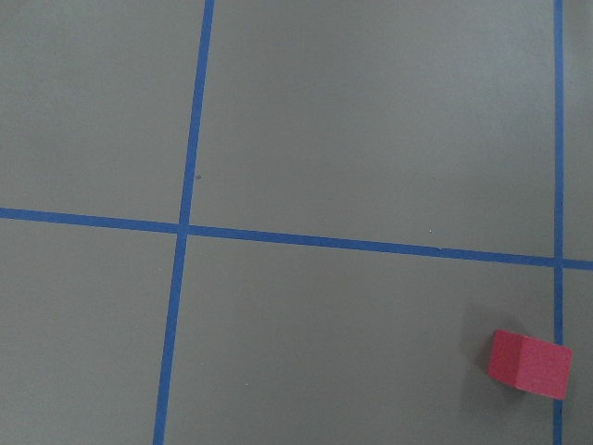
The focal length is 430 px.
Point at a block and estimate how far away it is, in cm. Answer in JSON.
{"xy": [532, 365], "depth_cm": 40.1}
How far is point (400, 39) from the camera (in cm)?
48.0
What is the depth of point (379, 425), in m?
0.430
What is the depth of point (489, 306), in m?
0.454
